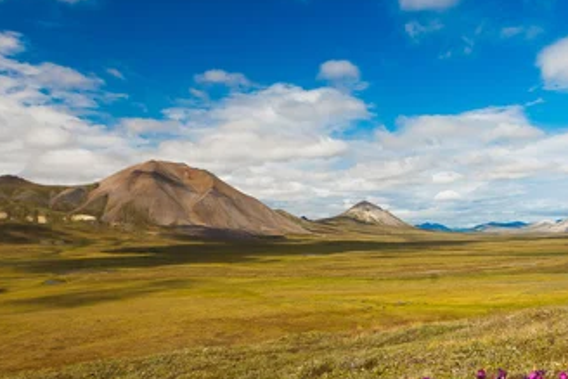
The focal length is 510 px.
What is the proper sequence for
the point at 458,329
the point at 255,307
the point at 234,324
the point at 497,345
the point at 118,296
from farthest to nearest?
the point at 118,296
the point at 255,307
the point at 234,324
the point at 458,329
the point at 497,345

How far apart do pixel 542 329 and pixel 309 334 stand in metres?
19.3

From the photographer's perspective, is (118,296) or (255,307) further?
(118,296)

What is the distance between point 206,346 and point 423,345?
52.0ft

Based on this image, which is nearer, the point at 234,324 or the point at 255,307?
the point at 234,324

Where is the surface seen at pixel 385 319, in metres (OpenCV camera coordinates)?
(9.74, 12.54, 46.43)

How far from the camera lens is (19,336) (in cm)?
4541

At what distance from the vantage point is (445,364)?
67.0 feet

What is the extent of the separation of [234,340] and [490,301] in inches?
1125

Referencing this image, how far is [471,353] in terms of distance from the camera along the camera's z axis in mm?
21328

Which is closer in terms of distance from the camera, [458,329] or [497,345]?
[497,345]

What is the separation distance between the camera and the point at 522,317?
29.4 metres

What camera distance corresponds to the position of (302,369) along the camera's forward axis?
77.5 ft

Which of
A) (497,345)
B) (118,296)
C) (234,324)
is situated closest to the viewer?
(497,345)

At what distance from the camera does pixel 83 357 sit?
118 ft

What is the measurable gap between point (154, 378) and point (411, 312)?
3055cm

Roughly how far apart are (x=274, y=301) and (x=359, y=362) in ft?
130

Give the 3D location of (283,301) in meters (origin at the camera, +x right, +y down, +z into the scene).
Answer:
(0.14, 14.23, 62.25)

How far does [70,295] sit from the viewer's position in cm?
8224

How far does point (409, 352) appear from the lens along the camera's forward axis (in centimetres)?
2396

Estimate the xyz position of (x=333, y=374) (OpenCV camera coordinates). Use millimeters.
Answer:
(2304, 8537, 22366)

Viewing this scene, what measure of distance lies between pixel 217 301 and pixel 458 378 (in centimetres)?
5008

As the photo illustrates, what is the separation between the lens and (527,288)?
209ft
